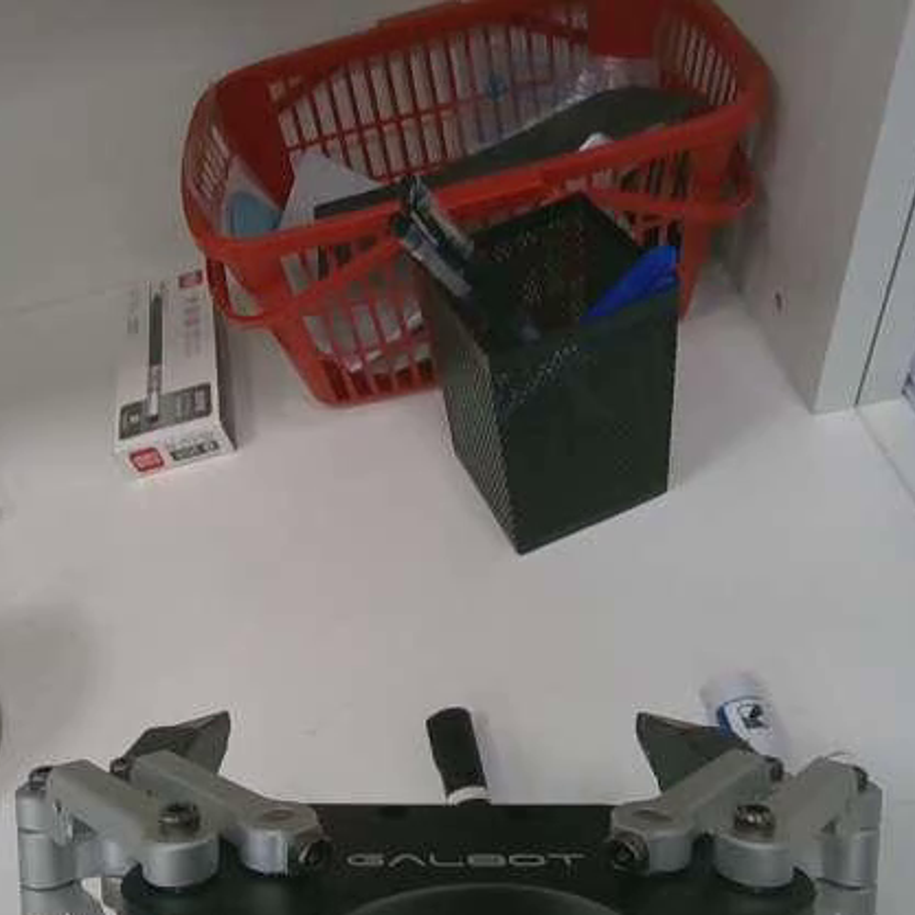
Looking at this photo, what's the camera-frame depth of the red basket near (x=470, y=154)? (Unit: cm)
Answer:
47.7 cm from the camera.
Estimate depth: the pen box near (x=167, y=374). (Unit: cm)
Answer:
45.7 cm, roughly.
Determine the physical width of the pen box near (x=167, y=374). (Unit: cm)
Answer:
5.9 cm or so.
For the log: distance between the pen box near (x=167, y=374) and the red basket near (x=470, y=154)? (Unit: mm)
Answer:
The distance is about 206 mm.
